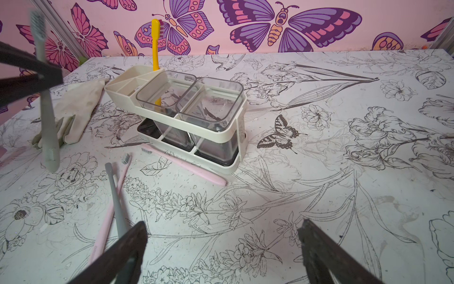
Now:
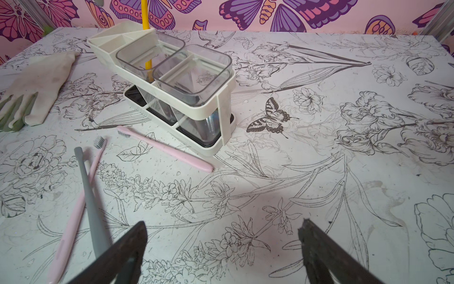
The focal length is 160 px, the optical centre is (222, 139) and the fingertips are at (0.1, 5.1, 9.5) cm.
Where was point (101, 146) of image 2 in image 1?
[127, 162]
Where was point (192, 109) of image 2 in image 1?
[215, 134]
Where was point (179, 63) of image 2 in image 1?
[193, 95]
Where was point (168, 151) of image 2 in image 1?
[185, 166]
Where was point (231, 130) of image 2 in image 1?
[245, 148]
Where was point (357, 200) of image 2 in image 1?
[368, 215]
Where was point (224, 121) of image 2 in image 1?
[241, 142]
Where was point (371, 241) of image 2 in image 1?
[384, 257]
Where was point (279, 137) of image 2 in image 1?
[288, 153]
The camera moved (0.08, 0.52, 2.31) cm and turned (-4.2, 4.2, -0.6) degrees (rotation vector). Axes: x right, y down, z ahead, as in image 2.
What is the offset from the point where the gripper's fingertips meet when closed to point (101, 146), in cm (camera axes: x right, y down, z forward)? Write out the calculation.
Match in image 1: (127, 162)
Lens distortion: small
Corrected for the turn = (127, 162) rotated by (4.2, -4.2, 0.6) degrees = (111, 150)
Parallax in x = 111 − 101 = 10 px
Pixels from centre = 111 − 222 = -111 px
Depth = (focal length × move right − pixels from centre × move ahead) / parallax = (160 × 0.08 − (-111) × 2.31) / 10 = (12.8 − (-256.41)) / 10 = 269.21 / 10 = 26.9 cm
Right of the camera ≈ -20.5 cm
Down from the camera ≈ 1.2 cm
From the fingertips = (right, down, depth) − fingertips = (-20.5, 1.2, 26.9) − (0.1, 5.1, 9.5) = (-20.6, -3.9, 17.4) cm
Would the fingertips close on that exact spot? no
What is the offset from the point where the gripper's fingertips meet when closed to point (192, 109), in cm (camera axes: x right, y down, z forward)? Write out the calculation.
Match in image 1: (215, 134)
Lens distortion: small, but non-square pixels can throw off triangulation
Depth by eye ≈ 17.0 cm
Right of the camera ≈ -3.2 cm
Down from the camera ≈ -3.0 cm
From the fingertips = (right, down, depth) − fingertips = (-3.2, -3.0, 17.0) − (0.1, 5.1, 9.5) = (-3.3, -8.1, 7.5) cm
Would the fingertips close on that exact spot? no
